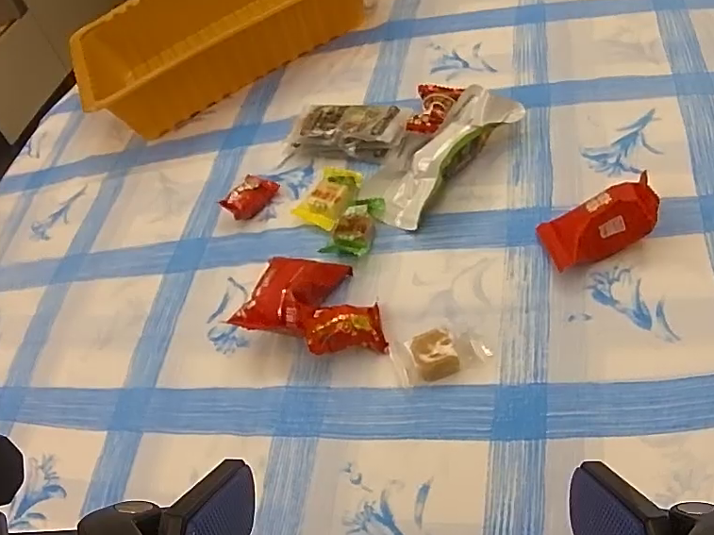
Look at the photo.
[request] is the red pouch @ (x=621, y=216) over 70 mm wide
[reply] No.
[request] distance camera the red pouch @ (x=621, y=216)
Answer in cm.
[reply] 34.7
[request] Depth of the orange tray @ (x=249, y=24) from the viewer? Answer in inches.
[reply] 20.1
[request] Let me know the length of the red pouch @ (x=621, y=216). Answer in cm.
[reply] 6.5
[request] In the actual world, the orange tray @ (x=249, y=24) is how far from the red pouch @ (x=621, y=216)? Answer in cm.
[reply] 33.5
